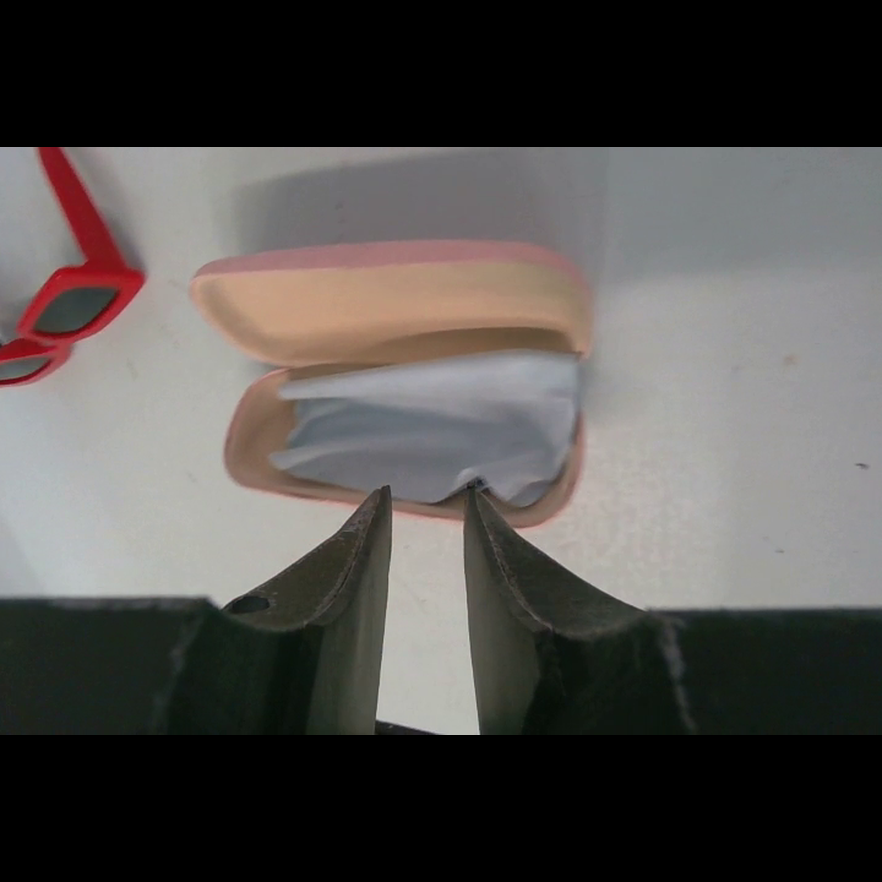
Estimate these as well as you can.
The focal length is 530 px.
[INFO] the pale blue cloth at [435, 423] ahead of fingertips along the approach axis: 65 mm.
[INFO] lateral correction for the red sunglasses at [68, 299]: Left.
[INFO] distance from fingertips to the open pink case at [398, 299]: 90 mm.
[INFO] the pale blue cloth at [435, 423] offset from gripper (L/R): Right: 3 mm.
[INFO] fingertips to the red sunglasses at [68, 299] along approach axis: 140 mm.
